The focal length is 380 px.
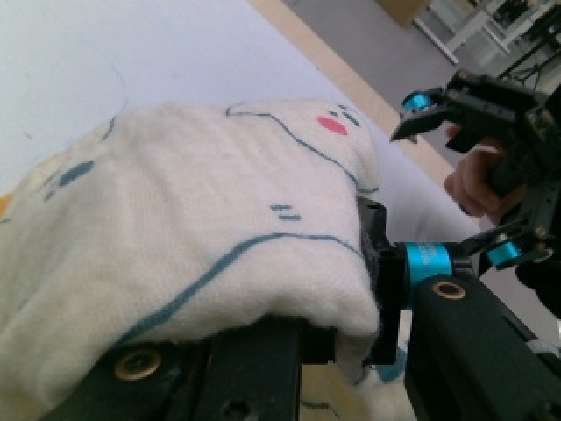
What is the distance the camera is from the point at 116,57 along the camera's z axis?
9.93 inches

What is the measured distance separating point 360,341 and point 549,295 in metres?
0.35

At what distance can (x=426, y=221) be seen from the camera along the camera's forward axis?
1.179 ft

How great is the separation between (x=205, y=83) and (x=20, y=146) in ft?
0.45

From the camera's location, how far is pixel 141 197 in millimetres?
70

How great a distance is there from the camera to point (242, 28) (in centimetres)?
35.4

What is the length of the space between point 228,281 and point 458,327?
3.8cm

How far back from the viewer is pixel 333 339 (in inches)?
3.11

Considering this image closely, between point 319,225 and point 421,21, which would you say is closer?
point 319,225

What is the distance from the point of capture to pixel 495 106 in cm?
25.0

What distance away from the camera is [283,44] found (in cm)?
37.9

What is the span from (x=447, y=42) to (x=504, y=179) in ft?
10.27

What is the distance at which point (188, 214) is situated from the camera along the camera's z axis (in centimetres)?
6.8

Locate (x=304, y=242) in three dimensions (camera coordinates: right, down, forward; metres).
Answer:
(0.004, 0.006, 0.067)

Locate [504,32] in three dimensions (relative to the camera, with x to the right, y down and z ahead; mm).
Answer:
(2270, -1807, 3728)

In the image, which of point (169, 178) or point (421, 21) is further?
point (421, 21)

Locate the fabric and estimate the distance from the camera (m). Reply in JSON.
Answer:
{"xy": [163, 228], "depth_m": 0.066}

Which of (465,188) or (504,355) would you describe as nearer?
(504,355)
